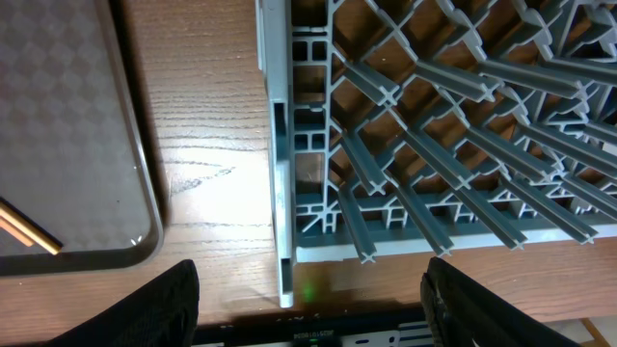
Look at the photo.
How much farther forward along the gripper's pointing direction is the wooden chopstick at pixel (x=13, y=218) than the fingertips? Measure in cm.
About 15cm, forward only.

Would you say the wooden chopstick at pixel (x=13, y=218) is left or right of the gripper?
Left, that's it.

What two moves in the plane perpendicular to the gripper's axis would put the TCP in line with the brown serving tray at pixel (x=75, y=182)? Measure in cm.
It's 19cm left and 4cm down in the gripper's frame.

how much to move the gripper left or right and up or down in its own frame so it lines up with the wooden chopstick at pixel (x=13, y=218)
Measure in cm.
The alignment correction needed for the wooden chopstick at pixel (x=13, y=218) in the gripper frame is 25cm left and 7cm down.

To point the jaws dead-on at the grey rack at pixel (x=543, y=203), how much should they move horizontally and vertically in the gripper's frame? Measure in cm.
The alignment correction needed for the grey rack at pixel (x=543, y=203) in the tool frame is 19cm right and 6cm down.

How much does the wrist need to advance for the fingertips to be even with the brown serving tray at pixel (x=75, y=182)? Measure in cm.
16cm along the approach axis.

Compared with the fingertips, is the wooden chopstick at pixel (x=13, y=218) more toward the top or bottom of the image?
The wooden chopstick at pixel (x=13, y=218) is closer to the top edge than the fingertips.

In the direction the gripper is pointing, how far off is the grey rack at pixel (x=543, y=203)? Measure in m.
0.15m more.

